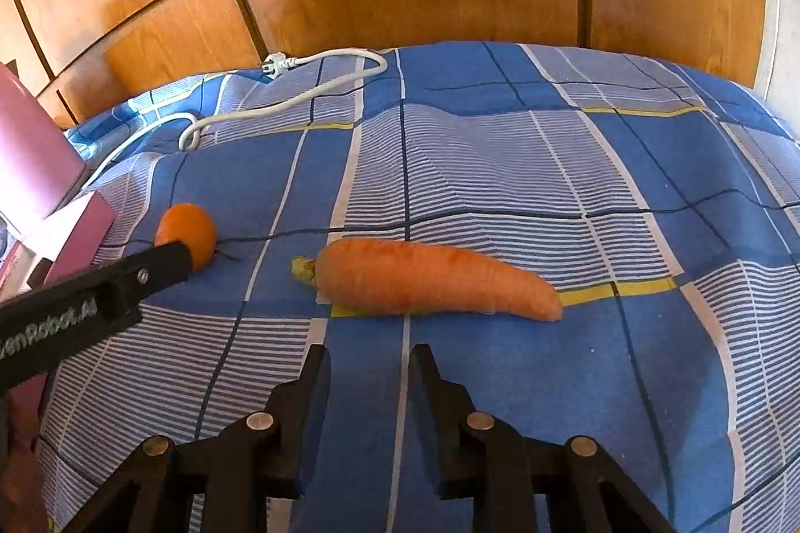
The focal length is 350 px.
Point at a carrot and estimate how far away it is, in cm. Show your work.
Location: (433, 277)
Edge pixels: (426, 312), (428, 244)
Size in pixels = sqrt((428 - 426)**2 + (312 - 244)**2) = 68 px
Physical size ~ 2.5 cm
Distance from the camera = focal length * physical size / size in pixels = 350 * 2.5 / 68 = 12.9 cm
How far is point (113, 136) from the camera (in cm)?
40.3
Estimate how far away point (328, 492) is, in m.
0.10
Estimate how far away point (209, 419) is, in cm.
12.4
